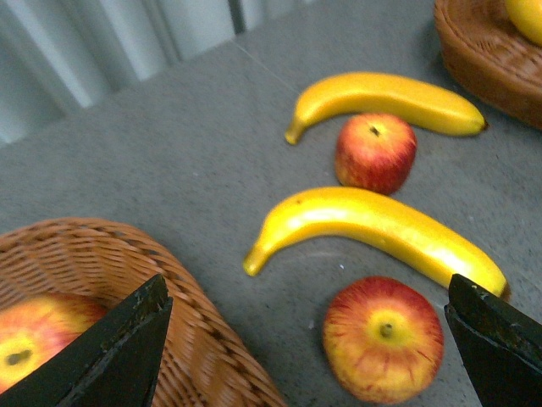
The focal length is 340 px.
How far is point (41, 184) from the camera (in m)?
0.36
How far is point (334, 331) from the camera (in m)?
0.19
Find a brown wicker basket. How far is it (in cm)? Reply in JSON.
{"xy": [100, 259], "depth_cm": 24.6}
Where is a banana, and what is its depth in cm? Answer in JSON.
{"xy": [358, 214], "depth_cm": 26.1}
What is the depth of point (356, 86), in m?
0.34
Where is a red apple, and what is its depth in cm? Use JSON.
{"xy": [42, 324], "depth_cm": 18.9}
